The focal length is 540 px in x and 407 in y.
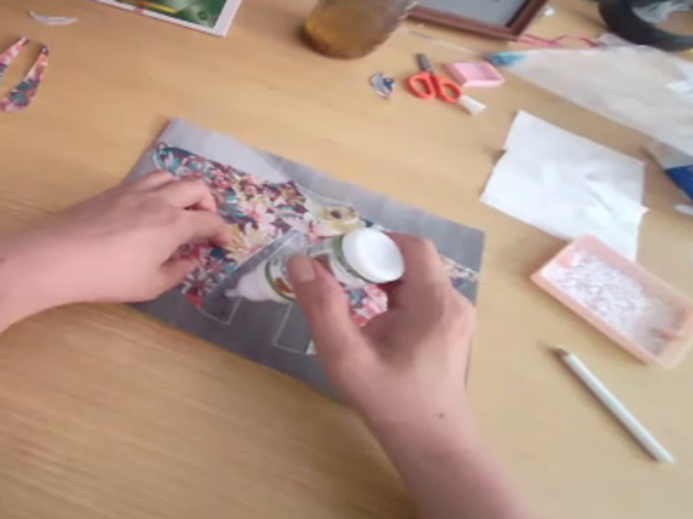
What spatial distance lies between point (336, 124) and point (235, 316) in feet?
0.799

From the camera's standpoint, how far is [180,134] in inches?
15.37

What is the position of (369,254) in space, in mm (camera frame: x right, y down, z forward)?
(8, -3, 274)

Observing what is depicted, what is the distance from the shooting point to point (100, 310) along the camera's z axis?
0.304 metres

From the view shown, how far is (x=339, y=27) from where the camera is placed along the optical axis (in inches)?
19.56

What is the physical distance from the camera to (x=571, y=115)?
2.026 feet

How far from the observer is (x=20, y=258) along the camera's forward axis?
8.56 inches

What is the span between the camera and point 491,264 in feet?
1.530

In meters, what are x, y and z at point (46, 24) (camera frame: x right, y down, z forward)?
(-0.243, -0.264, 0.383)

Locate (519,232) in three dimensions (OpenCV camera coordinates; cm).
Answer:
(12.2, -3.2, 49.8)

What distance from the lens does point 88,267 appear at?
0.786ft

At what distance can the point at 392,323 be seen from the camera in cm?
28.1

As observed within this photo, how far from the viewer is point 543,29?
0.714m
